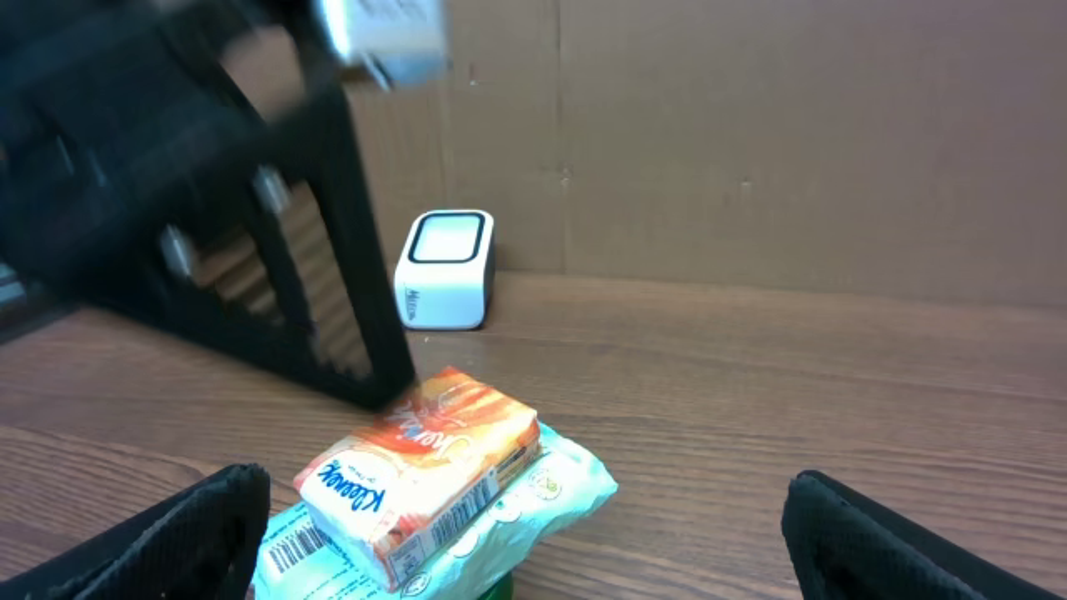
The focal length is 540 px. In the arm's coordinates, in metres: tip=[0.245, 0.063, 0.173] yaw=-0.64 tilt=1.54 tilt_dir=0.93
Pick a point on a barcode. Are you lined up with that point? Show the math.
Barcode: at (457, 517)
Going straight down, the gripper lands: below the picture
Gap right in the picture ≈ -0.027 m
Gap up in the picture ≈ 0.056 m
Picture right, in the arm's axes = (cos(yaw), sin(yaw)) = (cos(-0.64), sin(-0.64)) = (0.802, -0.597)
Picture up, in the arm's axes = (-sin(yaw), cos(yaw)) = (0.597, 0.802)
Move = gap right * picture right + gap up * picture up = -0.027 * (0.802, -0.597) + 0.056 * (0.597, 0.802) = (0.012, 0.061) m
New position = tip + move = (0.245, 0.063) + (0.012, 0.061) = (0.257, 0.124) m
Length of the move = sqrt(0.012^2 + 0.061^2) = 0.062 m
Lined up (within 0.02 m)? 0.062 >= 0.02, so no
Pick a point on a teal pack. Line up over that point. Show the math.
Teal pack: at (305, 572)
Going straight down, the gripper lands: below the picture
Gap right in the picture ≈ -0.078 m
Gap up in the picture ≈ 0.049 m
Picture right, in the arm's axes = (cos(yaw), sin(yaw)) = (cos(-0.64), sin(-0.64)) = (0.802, -0.597)
Picture up, in the arm's axes = (-sin(yaw), cos(yaw)) = (0.597, 0.802)
Move = gap right * picture right + gap up * picture up = -0.078 * (0.802, -0.597) + 0.049 * (0.597, 0.802) = (-0.033, 0.086) m
New position = tip + move = (0.245, 0.063) + (-0.033, 0.086) = (0.212, 0.149) m
Length of the move = sqrt((-0.033)^2 + 0.086^2) = 0.092 m
Lined up to begin with (within 0.02 m)? 0.092 >= 0.02, so no
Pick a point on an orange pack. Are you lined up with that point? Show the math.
Orange pack: at (402, 482)
Going straight down, the gripper lands: below the picture
Gap right in the picture ≈ -0.044 m
Gap up in the picture ≈ 0.061 m
Picture right, in the arm's axes = (cos(yaw), sin(yaw)) = (cos(-0.64), sin(-0.64)) = (0.802, -0.597)
Picture up, in the arm's axes = (-sin(yaw), cos(yaw)) = (0.597, 0.802)
Move = gap right * picture right + gap up * picture up = -0.044 * (0.802, -0.597) + 0.061 * (0.597, 0.802) = (0.001, 0.075) m
New position = tip + move = (0.245, 0.063) + (0.001, 0.075) = (0.246, 0.138) m
Length of the move = sqrt(0.001^2 + 0.075^2) = 0.075 m
Lined up (within 0.02 m)? 0.075 >= 0.02, so no
